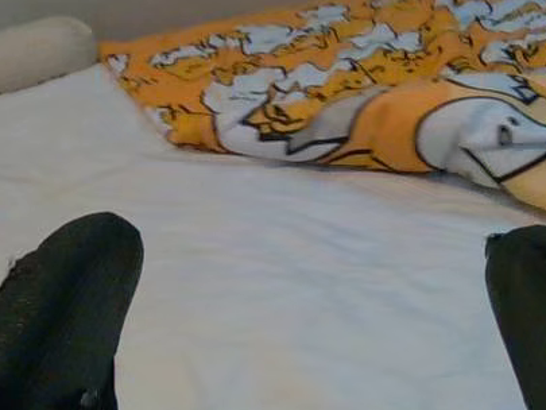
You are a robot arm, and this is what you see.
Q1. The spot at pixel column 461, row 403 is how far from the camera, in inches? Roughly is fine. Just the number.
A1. 13

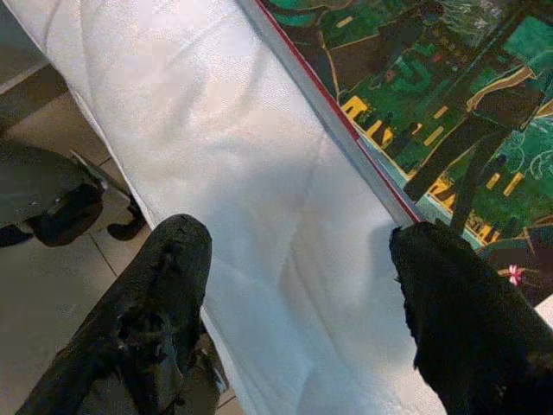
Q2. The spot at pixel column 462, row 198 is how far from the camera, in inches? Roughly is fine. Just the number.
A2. 5

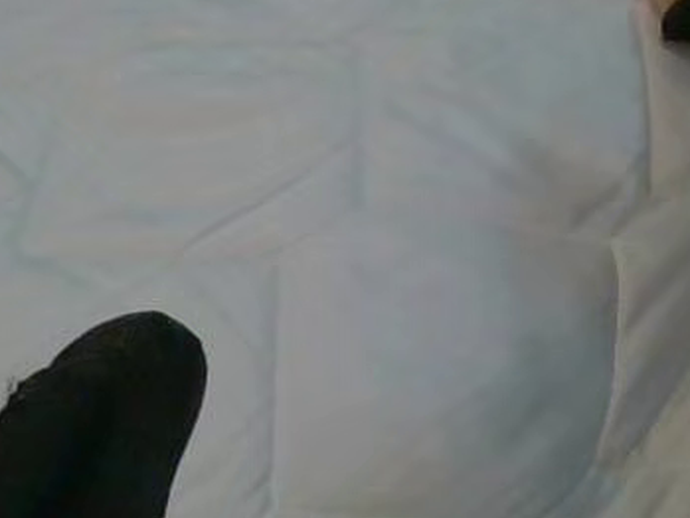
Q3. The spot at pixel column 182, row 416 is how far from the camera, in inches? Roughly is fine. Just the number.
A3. 4

